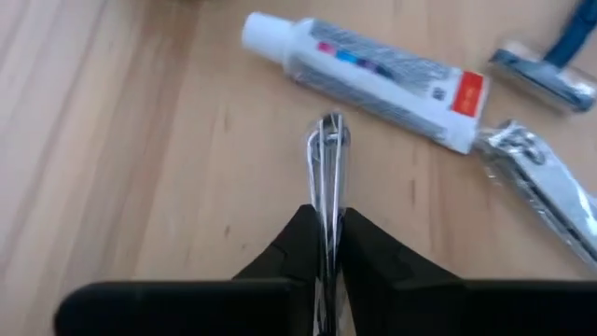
1. How far away does the spot at pixel [215, 37] sit from the point where this was shot in mm? Answer in JSON.
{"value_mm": 139}
2. Tell me how far into the scene the white tube at [368, 78] sits, measured from the camera. [mm] Answer in JSON.
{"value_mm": 117}
3. Where along the depth axis is the spot at pixel [256, 195], counting from the camera in mm? Answer in JSON.
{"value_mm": 116}
